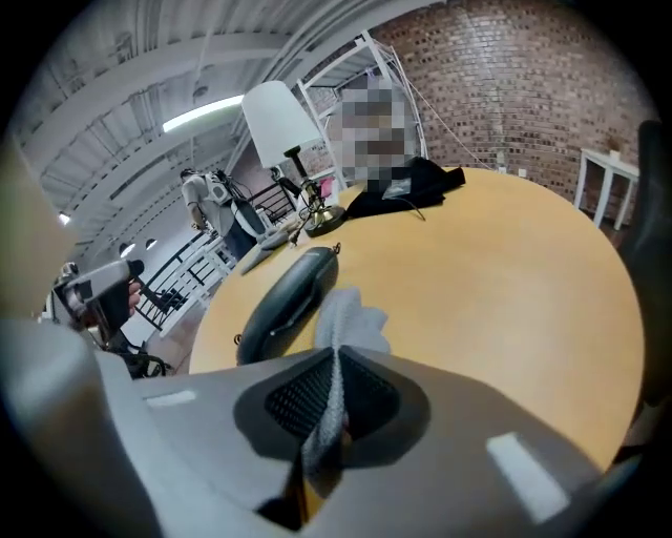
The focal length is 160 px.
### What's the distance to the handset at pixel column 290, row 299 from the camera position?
~0.190 m

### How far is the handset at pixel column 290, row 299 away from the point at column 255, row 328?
~0.054 m

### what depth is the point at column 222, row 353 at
~0.224 m

